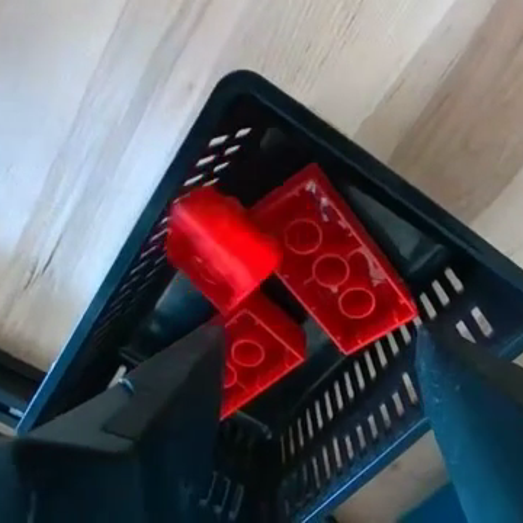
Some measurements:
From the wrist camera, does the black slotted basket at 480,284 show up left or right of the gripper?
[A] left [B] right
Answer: B
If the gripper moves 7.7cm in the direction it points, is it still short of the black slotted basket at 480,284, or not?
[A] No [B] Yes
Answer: A
